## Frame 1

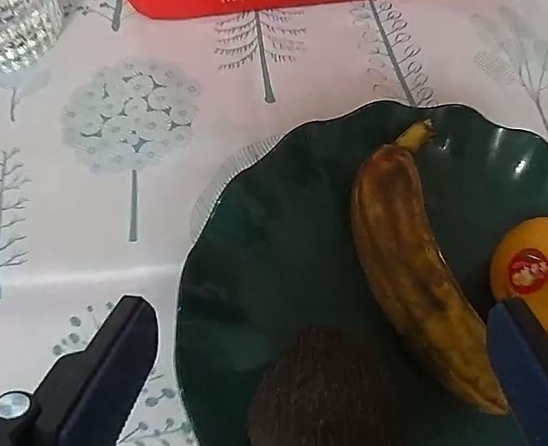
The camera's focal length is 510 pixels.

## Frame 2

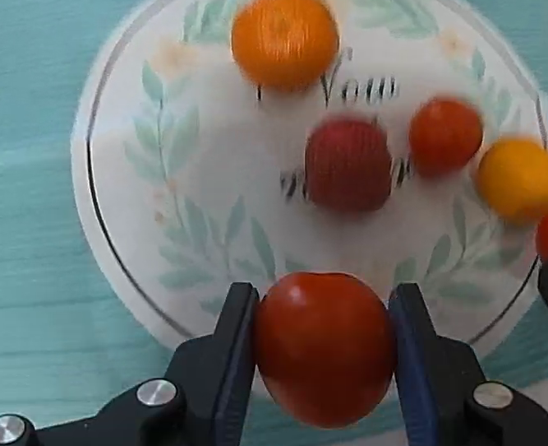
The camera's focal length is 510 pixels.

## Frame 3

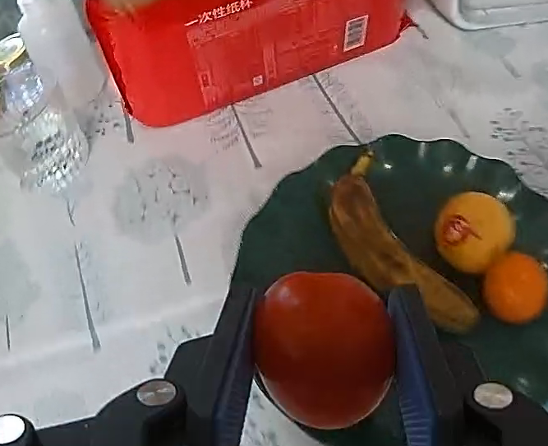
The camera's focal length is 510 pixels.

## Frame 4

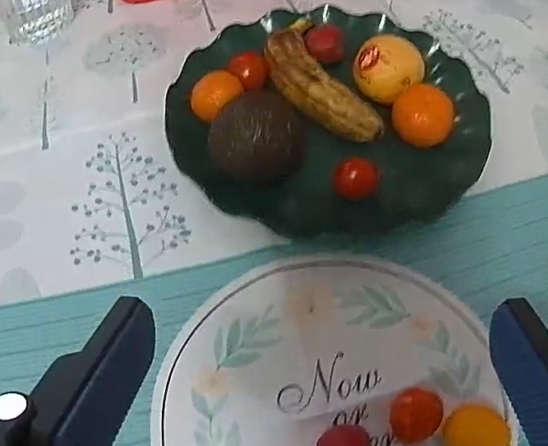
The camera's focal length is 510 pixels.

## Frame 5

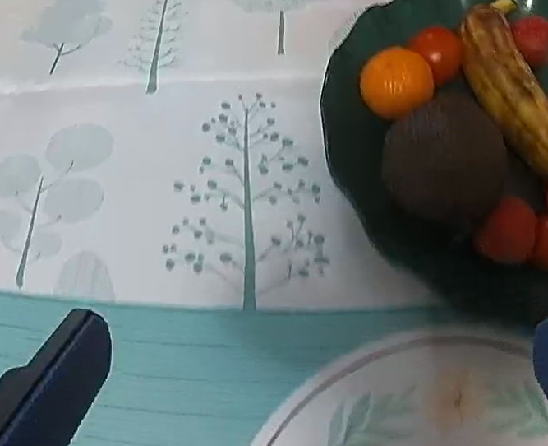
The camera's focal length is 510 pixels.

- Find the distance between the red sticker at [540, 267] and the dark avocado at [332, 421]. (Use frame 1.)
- 11.1 centimeters
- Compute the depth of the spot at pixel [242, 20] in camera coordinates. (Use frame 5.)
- 32.4 centimeters
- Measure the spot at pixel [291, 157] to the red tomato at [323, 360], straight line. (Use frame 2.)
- 9.9 centimeters
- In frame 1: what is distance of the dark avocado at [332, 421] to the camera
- 16.7 centimeters
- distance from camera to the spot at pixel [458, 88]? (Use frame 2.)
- 20.5 centimeters
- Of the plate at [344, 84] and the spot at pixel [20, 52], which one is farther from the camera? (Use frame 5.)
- the spot at pixel [20, 52]
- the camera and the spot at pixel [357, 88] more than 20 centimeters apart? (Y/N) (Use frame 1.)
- Y
